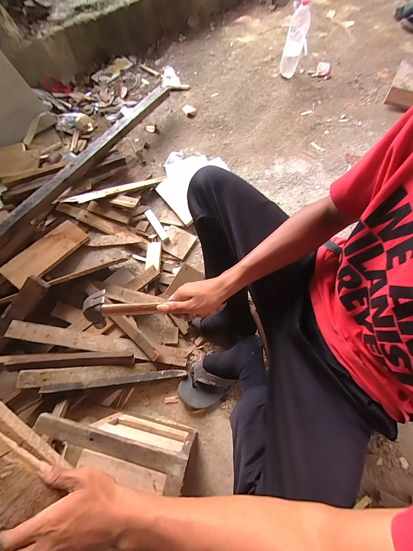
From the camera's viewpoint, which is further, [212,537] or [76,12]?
[76,12]

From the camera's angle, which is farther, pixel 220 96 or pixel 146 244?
pixel 220 96

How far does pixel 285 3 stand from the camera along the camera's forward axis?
5.802 ft

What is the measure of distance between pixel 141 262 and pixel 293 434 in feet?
2.415

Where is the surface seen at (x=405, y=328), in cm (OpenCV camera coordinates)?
(21.7, 5.7, 23.9)

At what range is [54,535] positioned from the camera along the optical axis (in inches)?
10.61

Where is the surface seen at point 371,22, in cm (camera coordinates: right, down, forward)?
(120.3, -184.4, 157.2)

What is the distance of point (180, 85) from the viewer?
1.360 meters

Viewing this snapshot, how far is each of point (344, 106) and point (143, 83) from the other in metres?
1.168

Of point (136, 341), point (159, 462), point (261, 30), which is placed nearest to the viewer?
point (159, 462)

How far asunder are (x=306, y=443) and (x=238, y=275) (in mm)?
331

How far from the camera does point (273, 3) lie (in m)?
1.730

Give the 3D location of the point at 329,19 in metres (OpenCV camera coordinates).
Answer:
(0.898, -1.862, 1.581)

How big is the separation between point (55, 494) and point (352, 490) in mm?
453

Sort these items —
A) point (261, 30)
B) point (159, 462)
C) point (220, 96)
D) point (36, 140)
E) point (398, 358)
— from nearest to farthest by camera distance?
1. point (398, 358)
2. point (159, 462)
3. point (36, 140)
4. point (220, 96)
5. point (261, 30)

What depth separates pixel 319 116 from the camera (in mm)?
1176

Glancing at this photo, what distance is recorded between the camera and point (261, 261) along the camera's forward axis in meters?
0.408

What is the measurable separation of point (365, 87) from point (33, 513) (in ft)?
6.731

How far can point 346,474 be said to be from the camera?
14.94 inches

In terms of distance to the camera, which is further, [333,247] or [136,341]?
[136,341]

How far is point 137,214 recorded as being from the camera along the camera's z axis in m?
0.974

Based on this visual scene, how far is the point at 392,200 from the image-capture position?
25.1 centimetres

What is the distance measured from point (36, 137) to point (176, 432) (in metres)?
1.454
